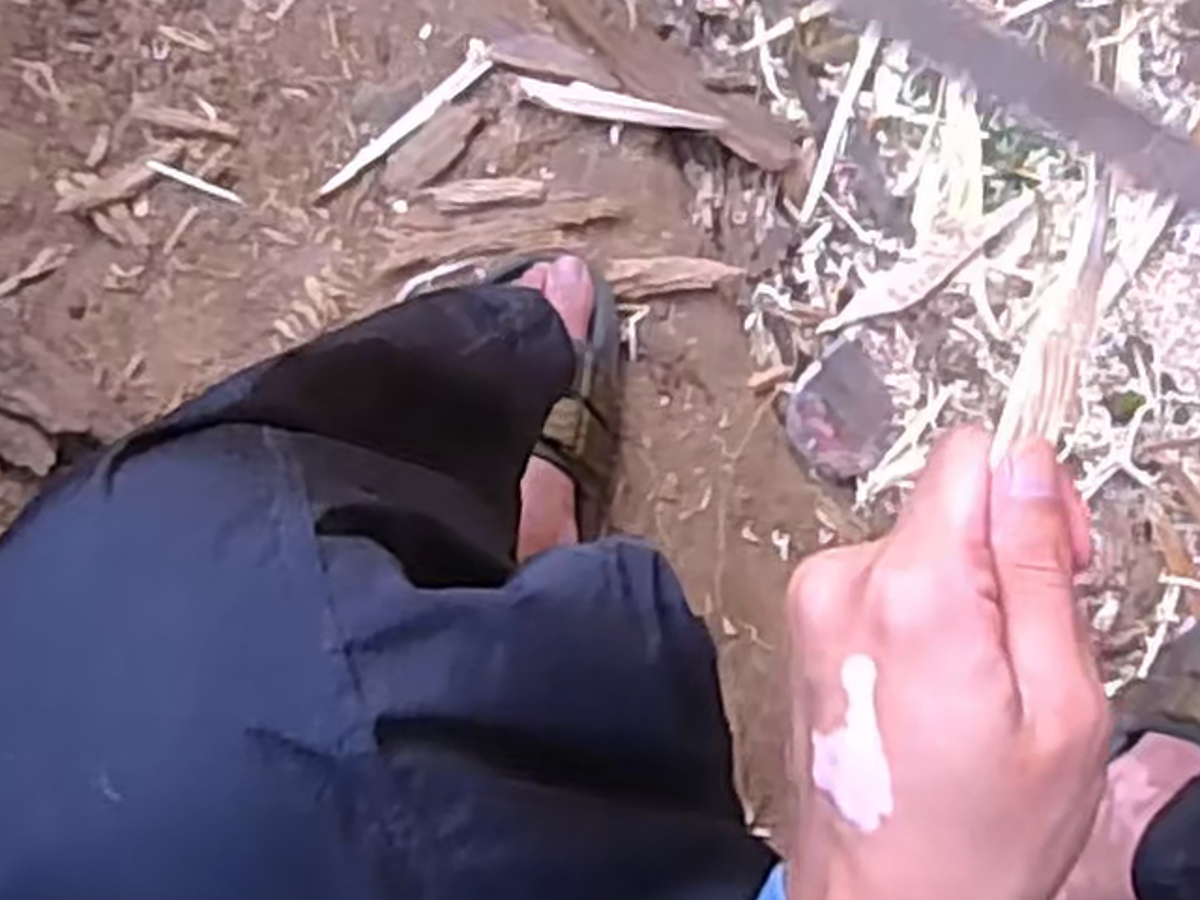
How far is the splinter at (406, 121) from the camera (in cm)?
80.2
